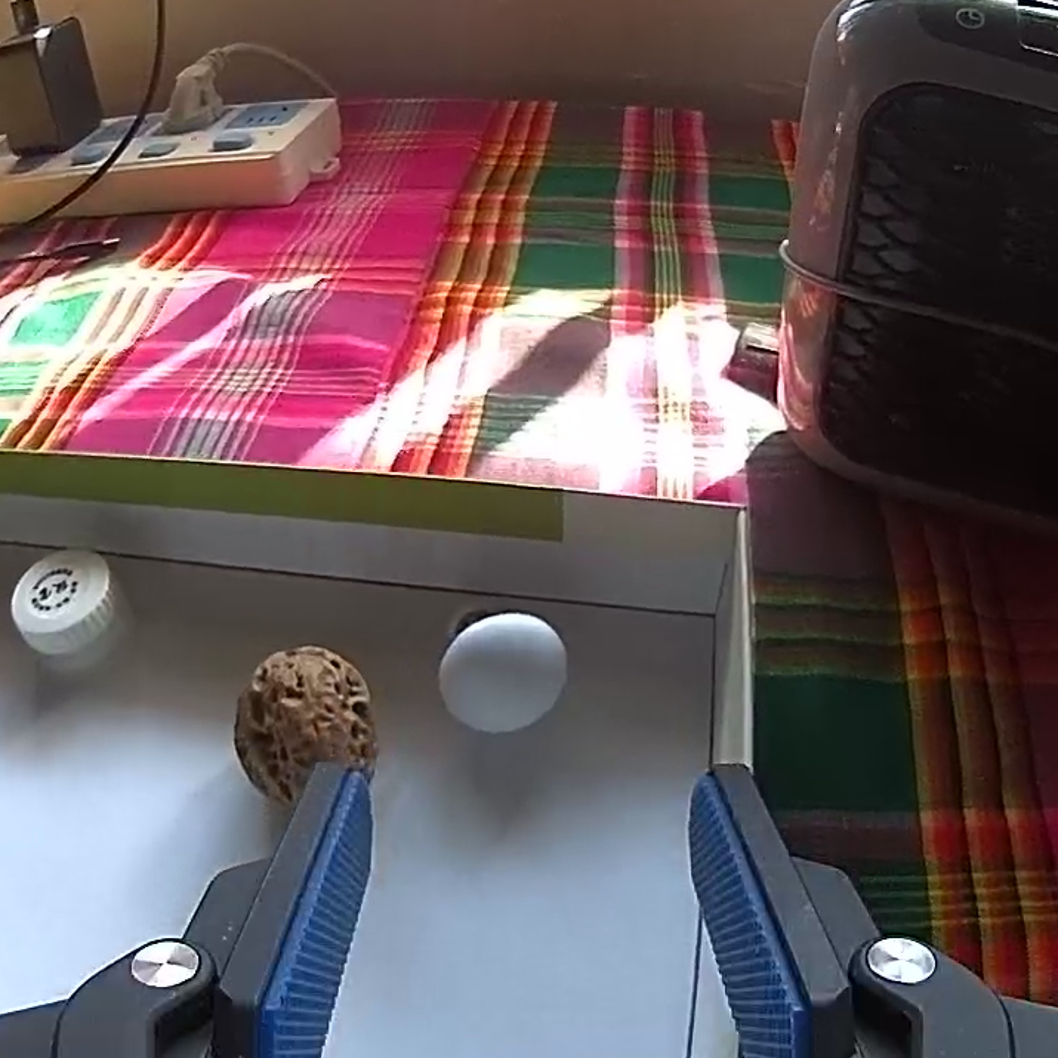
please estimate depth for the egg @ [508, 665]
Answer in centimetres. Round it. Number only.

17

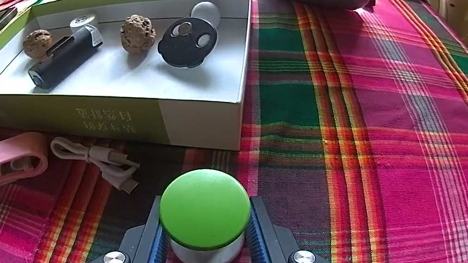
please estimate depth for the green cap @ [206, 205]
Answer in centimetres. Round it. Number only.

10

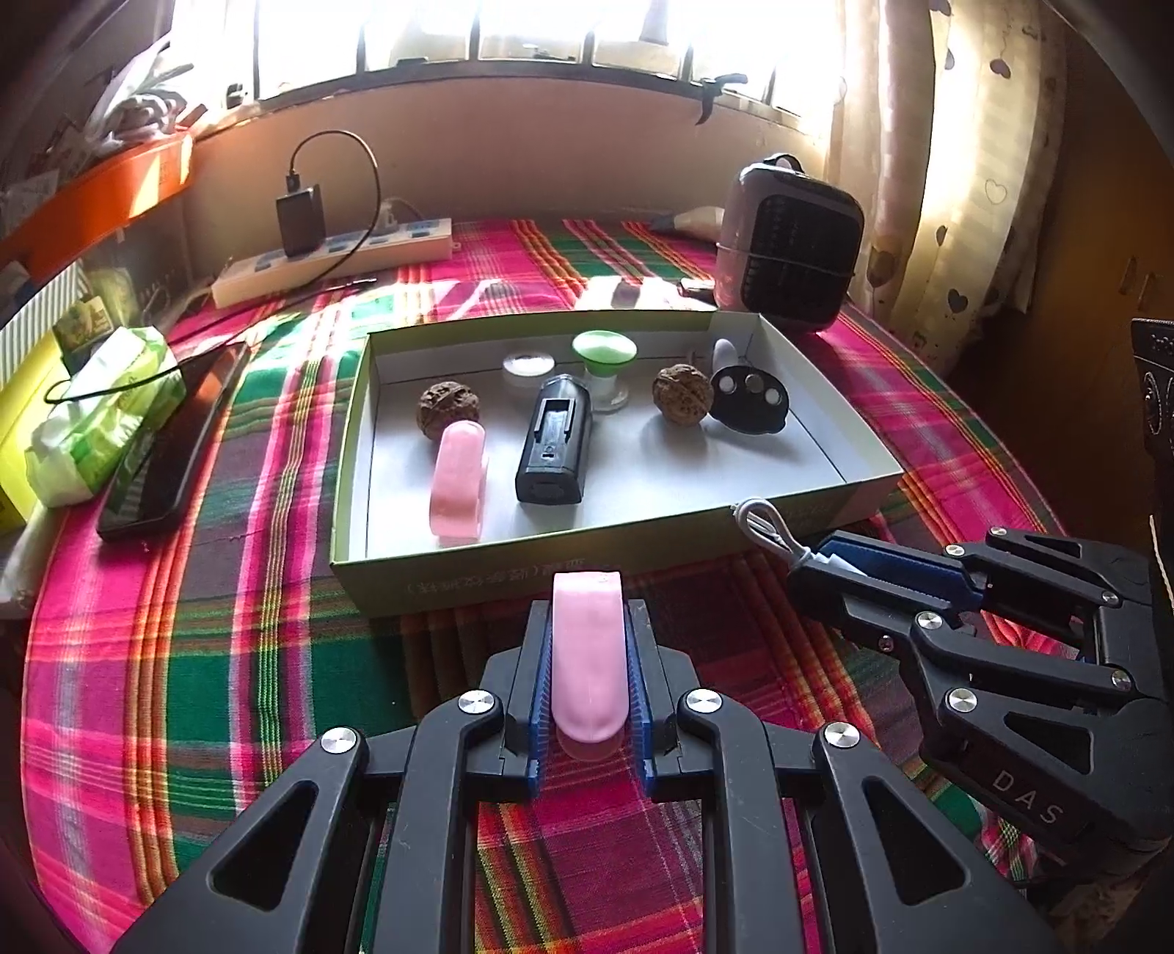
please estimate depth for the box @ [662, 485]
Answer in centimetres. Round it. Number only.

20

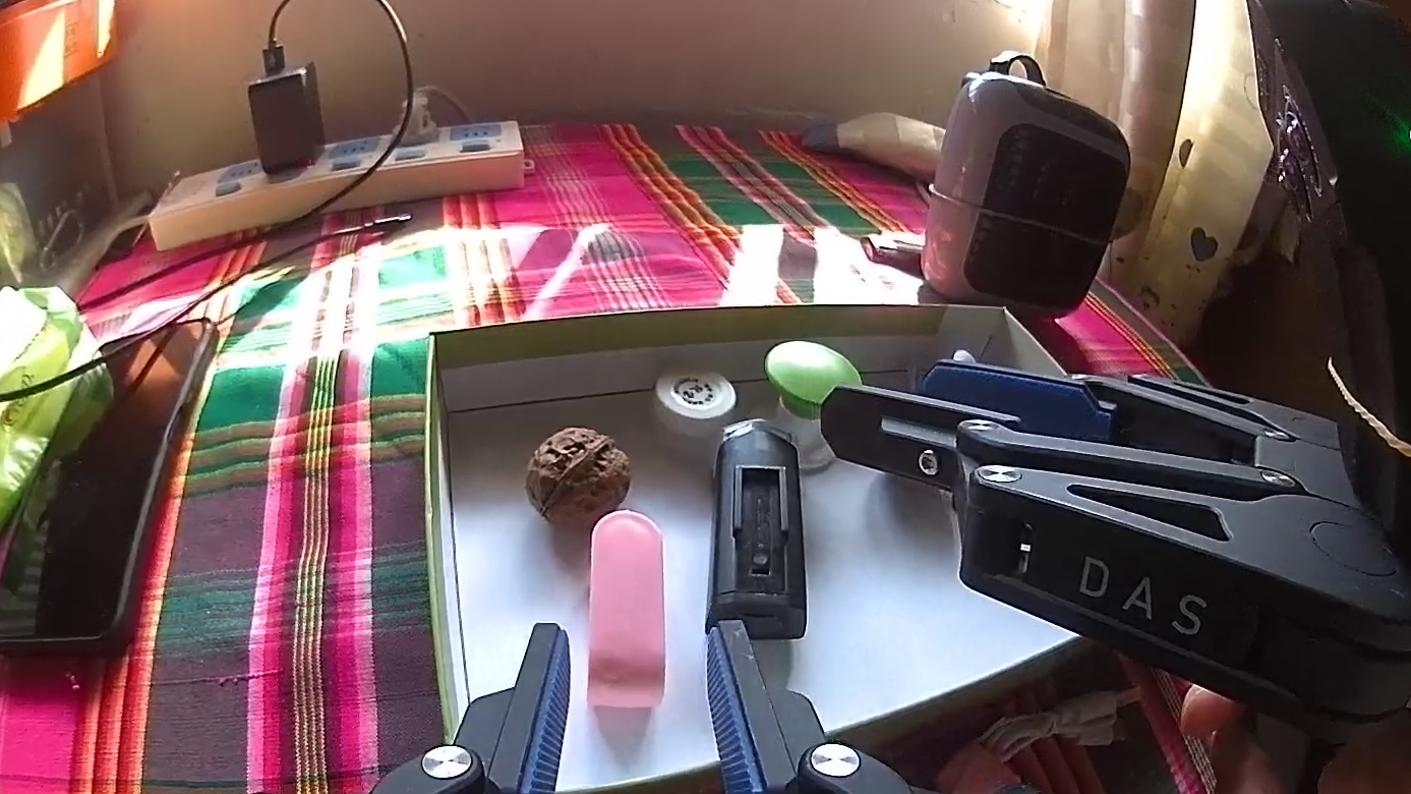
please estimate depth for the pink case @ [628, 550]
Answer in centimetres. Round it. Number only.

15

